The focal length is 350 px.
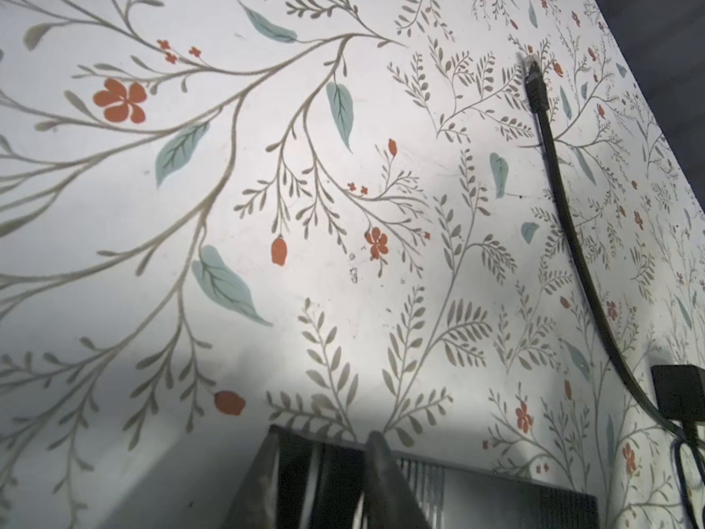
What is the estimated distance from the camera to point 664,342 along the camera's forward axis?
31.7cm

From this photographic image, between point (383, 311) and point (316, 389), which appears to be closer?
point (316, 389)

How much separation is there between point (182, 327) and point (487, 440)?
14.2 cm

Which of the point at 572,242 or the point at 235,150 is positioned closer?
the point at 235,150

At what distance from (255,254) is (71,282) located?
5.4 cm

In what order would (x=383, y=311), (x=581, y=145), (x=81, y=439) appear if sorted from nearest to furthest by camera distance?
(x=81, y=439) < (x=383, y=311) < (x=581, y=145)

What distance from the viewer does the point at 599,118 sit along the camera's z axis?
14.15 inches

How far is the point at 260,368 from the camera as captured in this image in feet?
0.38

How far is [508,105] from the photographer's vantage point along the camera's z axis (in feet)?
0.85

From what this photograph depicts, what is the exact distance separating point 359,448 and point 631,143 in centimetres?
44.7

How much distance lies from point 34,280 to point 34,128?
4.1cm

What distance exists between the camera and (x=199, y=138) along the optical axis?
0.12m

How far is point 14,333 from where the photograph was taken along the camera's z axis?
0.267 ft

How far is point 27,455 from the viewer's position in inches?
3.10

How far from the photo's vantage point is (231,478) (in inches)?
4.09

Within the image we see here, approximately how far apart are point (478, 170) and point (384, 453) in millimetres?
175

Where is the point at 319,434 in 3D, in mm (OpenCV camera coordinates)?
(-12, 54, 123)

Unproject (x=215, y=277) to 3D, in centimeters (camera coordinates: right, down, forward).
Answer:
(-4.6, 0.4, 11.3)

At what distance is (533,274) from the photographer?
0.741 feet

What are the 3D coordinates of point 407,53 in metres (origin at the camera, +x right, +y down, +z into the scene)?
(0.031, -0.114, 0.204)

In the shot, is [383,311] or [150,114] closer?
[150,114]

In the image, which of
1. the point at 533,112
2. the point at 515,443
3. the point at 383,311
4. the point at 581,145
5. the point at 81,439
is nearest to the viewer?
the point at 81,439

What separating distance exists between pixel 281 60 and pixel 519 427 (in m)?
0.20
